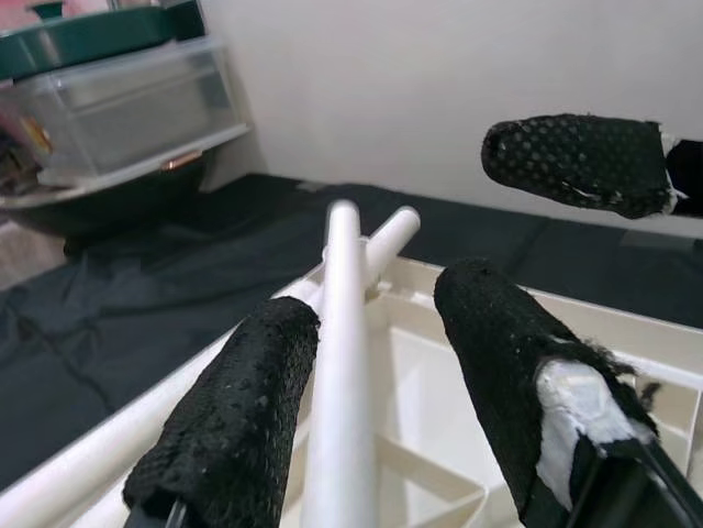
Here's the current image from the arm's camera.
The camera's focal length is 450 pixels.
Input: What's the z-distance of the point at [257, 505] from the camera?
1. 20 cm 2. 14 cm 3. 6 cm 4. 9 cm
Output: 3
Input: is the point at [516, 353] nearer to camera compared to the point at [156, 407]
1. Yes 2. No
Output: 1
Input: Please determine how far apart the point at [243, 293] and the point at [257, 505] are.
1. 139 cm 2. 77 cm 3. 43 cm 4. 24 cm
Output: 3
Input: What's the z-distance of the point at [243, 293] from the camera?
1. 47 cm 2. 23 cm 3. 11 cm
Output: 1
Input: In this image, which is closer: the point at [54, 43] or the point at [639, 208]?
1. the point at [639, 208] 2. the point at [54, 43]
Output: 1
